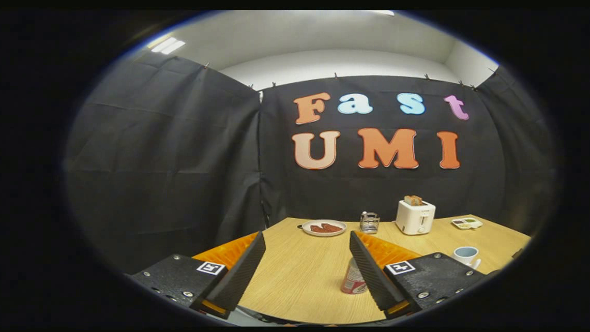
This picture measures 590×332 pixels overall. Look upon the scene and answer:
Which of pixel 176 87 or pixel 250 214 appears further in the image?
pixel 250 214

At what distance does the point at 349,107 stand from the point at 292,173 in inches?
22.70

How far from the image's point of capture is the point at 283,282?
328 millimetres

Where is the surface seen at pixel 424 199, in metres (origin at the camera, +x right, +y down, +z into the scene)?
(0.691, 0.197, 0.693)

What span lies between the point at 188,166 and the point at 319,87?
3.112ft

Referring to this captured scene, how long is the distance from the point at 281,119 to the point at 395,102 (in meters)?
0.742

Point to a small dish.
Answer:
(467, 223)

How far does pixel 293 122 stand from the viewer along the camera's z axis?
105.4cm

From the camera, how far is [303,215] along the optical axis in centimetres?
98.2

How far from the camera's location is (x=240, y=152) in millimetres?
1054

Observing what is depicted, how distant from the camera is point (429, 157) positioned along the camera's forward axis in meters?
0.700

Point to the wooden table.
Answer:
(299, 282)

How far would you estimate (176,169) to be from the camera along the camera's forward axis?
0.694 metres

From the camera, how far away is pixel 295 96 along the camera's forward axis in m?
1.064

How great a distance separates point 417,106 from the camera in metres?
0.740

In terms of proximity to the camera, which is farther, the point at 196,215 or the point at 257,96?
the point at 257,96

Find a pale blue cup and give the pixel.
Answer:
[466, 254]

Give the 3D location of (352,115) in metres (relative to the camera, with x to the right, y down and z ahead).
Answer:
(0.327, -0.342, 0.900)

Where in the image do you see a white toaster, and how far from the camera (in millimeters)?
[415, 216], 503 millimeters

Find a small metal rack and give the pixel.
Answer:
(369, 222)

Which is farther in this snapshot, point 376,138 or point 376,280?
point 376,138

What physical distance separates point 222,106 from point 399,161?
3.550 feet
